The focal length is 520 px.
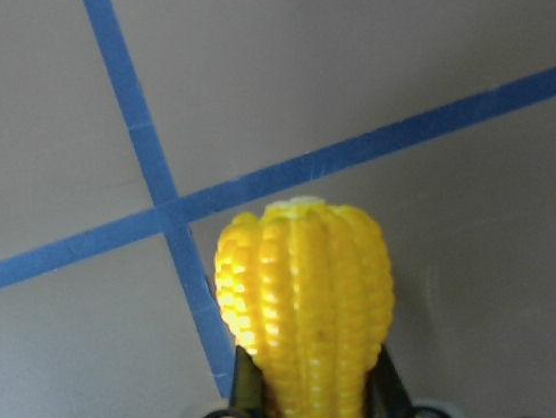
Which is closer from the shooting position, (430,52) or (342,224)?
(342,224)

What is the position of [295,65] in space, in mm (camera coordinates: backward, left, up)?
(-181, -6, 50)

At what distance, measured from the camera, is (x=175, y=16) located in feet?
0.596

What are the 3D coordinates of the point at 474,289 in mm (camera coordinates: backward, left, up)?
(-186, -69, -28)

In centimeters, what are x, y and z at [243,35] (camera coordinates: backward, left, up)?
(-18.1, 1.2, 6.1)

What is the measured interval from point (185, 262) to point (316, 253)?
6.7 centimetres

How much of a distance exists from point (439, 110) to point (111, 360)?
0.488 ft

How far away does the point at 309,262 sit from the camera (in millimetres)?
141

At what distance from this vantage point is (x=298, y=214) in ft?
0.483

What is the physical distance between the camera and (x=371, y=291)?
0.145 metres

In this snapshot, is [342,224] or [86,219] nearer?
[342,224]

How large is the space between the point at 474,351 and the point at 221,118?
4.77 inches

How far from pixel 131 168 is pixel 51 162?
0.030 meters

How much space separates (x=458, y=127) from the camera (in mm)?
180

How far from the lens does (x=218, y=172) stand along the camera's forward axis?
0.614 ft

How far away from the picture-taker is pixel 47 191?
0.192 m

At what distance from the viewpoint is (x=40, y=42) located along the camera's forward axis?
0.186 meters

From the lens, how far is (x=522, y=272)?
18.4 centimetres

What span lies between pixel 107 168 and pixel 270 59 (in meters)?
0.071
